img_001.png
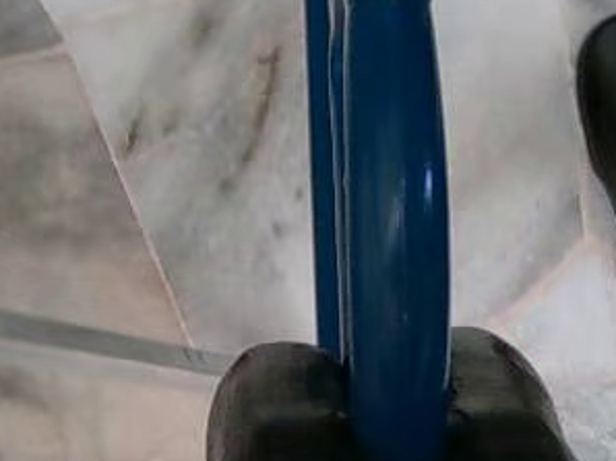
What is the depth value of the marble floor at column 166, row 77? 0.622 m
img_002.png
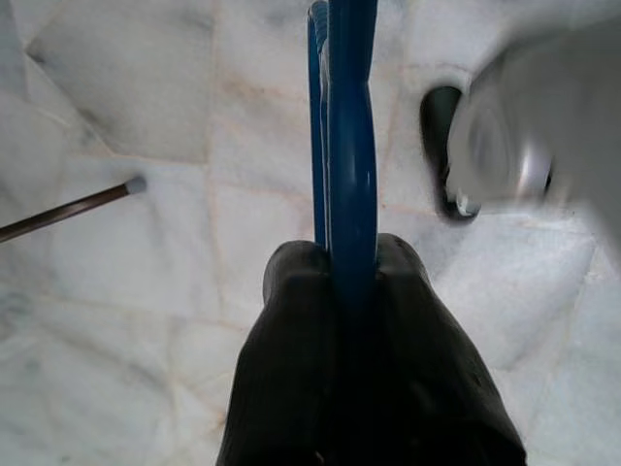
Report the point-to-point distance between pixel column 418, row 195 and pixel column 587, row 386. 0.424 m
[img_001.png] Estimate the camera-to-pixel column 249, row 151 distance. 0.620 m
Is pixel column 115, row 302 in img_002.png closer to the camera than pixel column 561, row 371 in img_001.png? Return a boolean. false
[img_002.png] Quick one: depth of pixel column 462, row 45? 0.507 m
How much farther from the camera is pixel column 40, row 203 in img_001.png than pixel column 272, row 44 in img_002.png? 0.119 m
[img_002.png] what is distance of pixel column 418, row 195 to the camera 0.579 m
